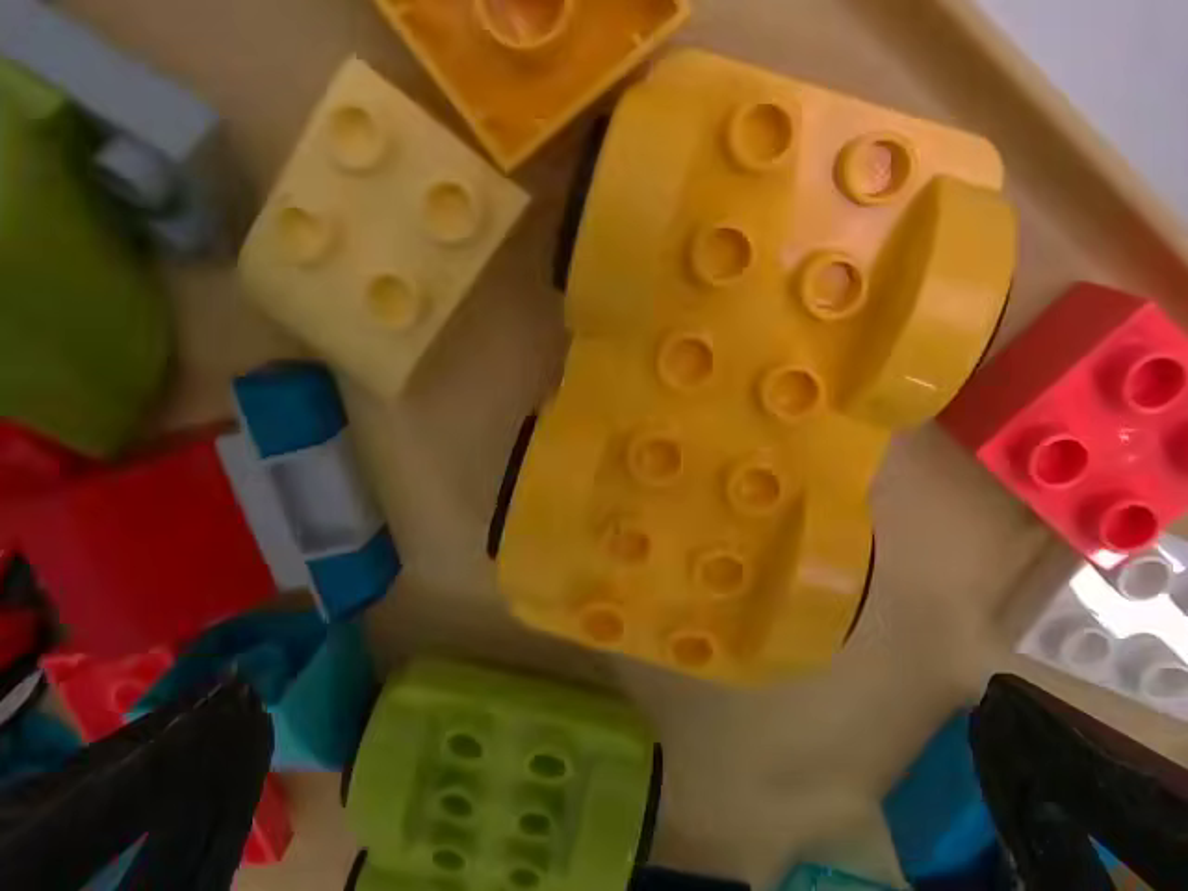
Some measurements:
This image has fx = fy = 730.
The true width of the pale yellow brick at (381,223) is 1.3 inches.
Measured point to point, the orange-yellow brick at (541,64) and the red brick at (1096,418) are 3.7 inches apart.
